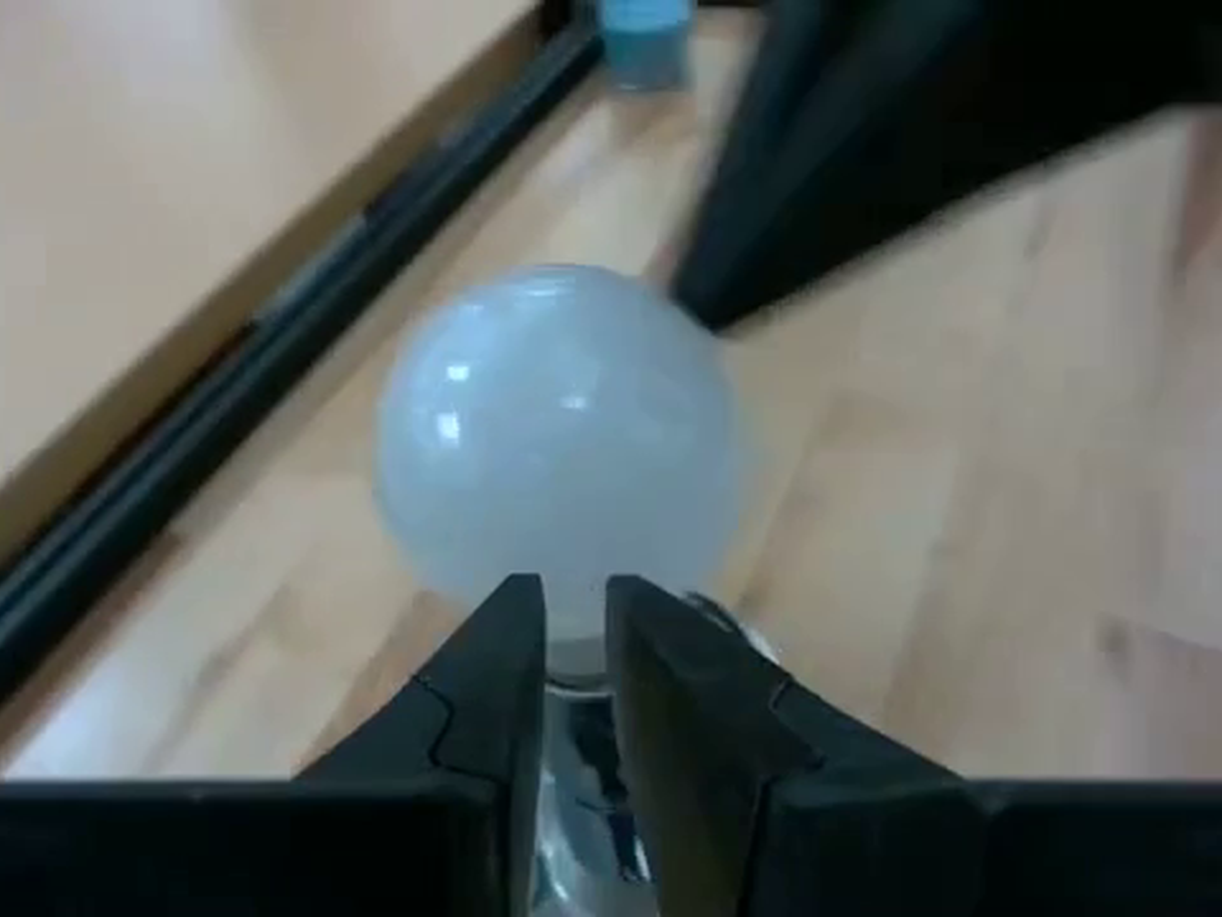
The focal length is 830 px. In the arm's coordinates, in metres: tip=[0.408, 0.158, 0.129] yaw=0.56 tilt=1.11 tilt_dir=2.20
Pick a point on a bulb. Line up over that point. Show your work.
Bulb: pixel (558, 434)
Going straight down, the gripper lands at: (616, 882)
Gap right in the picture ≈ 0.000 m
Gap up in the picture ≈ 0.015 m
Picture right, in the arm's axes = (cos(yaw), sin(yaw)) = (cos(0.56), sin(0.56)) = (0.847, 0.531)
Picture up, in the arm's axes = (-sin(yaw), cos(yaw)) = (-0.531, 0.847)
Move = gap right · picture right + gap up · picture up = 0.000 · (0.847, 0.531) + 0.015 · (-0.531, 0.847) = (-0.008, 0.013) m
Goal = tip + move = (0.408, 0.158) + (-0.008, 0.013) = (0.400, 0.171) m
Distance to move = √((-0.008)² + 0.013²) = 0.015 m
Already lined up (within 0.02 m)? 0.015 < 0.02, so yes
